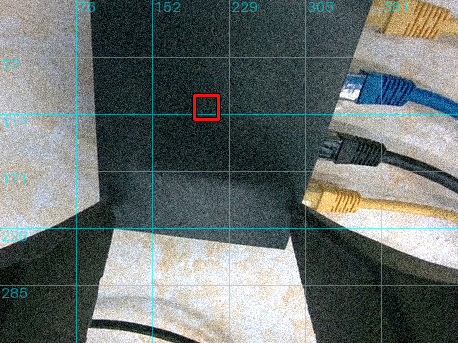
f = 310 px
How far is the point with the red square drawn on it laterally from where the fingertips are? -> 3 mm to the right
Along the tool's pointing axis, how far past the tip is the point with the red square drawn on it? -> ~20 mm
